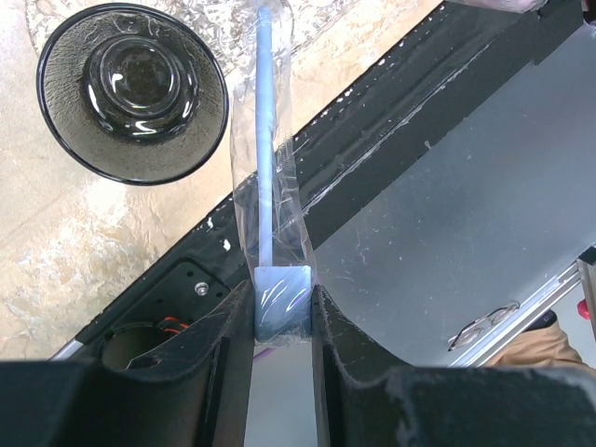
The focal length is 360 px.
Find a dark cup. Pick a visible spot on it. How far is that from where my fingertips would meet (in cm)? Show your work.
Where the fingertips would meet: at (283, 286), depth ≈ 14.8 cm
Dark cup: at (133, 93), depth ≈ 25.5 cm
Forward = object depth - fingertip depth = 25.5 - 14.8 = 10.7 cm
Right of the fingertips ≈ -11.3 cm
Down from the fingertips ≈ -11.9 cm
Total distance = √(forward² + right² + down²) = √(10.7² + (-11.3)² + (-11.9)²) = 19.6 cm
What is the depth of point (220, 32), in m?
0.265
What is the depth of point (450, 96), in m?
0.362
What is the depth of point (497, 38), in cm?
35.2
